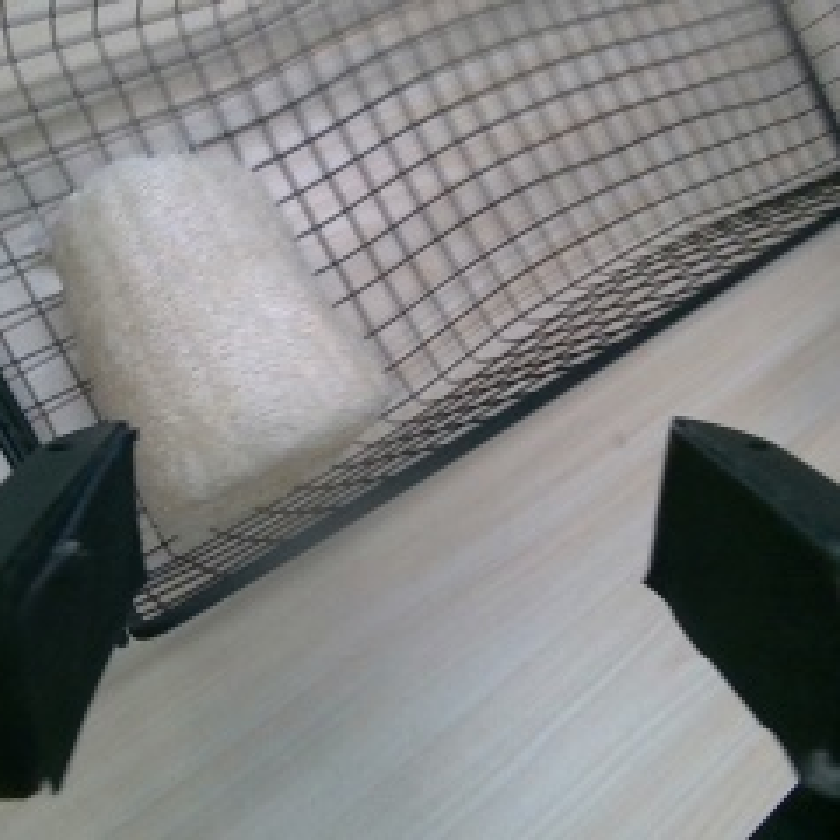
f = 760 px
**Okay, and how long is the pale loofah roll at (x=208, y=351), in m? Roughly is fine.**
0.08 metres

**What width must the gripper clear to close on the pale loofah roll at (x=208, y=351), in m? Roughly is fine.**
0.06 metres

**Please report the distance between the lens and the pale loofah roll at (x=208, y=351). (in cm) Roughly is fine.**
16 centimetres

